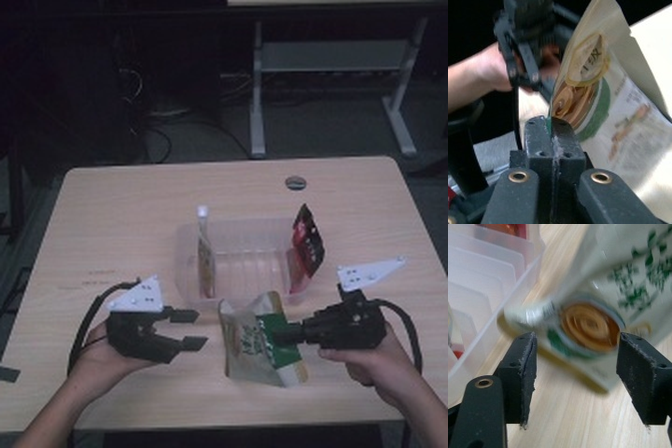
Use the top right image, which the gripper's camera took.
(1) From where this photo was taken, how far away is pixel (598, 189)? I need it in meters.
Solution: 0.067 m
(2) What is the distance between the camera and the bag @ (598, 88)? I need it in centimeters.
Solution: 12.9 cm
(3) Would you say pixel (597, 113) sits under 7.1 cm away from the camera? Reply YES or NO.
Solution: NO
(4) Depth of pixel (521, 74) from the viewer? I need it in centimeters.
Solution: 23.5 cm
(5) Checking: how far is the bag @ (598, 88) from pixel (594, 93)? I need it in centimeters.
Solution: 0.3 cm
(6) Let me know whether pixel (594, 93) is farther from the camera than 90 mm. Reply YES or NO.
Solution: YES
